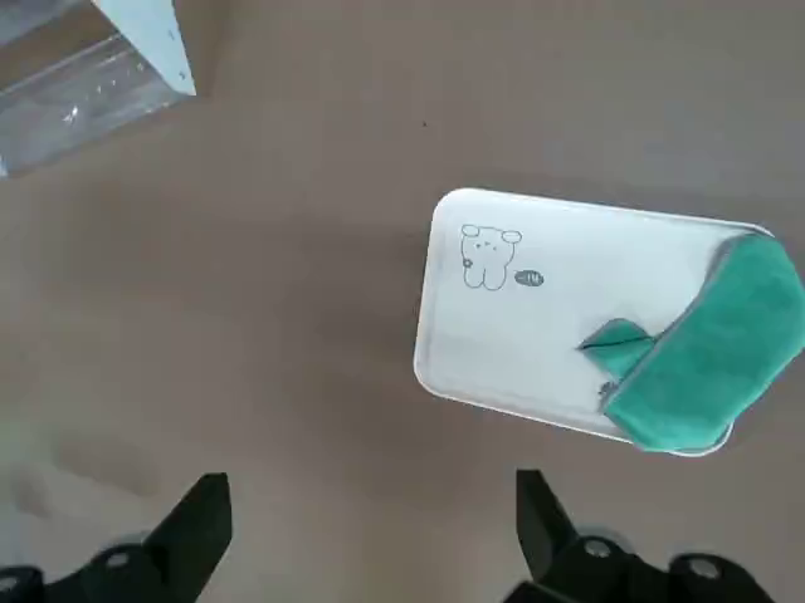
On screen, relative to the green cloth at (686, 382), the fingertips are lower.
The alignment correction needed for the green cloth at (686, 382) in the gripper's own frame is 25.8 cm right and 4.7 cm down.
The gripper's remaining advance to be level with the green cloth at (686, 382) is 27.1 cm.
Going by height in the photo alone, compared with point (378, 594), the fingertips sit higher.
